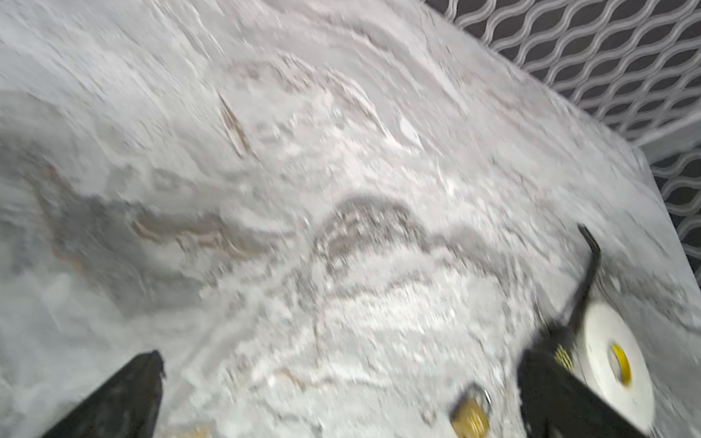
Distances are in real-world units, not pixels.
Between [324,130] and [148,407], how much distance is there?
0.252 m

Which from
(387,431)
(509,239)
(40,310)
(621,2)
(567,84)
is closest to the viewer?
(40,310)

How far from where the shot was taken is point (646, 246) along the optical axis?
2.029 feet

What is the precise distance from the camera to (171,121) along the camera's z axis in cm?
24.6

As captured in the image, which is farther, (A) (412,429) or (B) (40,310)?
(A) (412,429)

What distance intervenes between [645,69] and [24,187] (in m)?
0.855

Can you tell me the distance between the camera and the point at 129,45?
243 mm

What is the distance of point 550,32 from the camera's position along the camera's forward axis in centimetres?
57.8

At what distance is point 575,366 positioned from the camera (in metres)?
0.407

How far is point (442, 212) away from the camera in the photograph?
14.52 inches

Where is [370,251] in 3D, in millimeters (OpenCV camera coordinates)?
(16, 22, 306)

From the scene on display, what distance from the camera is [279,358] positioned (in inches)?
9.57

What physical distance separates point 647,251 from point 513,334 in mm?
400

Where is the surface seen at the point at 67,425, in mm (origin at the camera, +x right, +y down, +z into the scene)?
(-54, 36, 76)

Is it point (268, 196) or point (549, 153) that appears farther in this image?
point (549, 153)

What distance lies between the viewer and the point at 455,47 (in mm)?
497

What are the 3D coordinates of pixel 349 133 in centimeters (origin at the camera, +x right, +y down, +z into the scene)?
(-0.2, -7.5, 33.4)

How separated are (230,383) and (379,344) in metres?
0.109

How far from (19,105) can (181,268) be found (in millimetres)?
124

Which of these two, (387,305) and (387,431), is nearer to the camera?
(387,431)

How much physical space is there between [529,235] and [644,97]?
49.4cm

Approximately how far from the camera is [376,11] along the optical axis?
1.375 ft

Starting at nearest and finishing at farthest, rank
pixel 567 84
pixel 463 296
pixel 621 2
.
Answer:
pixel 463 296
pixel 621 2
pixel 567 84
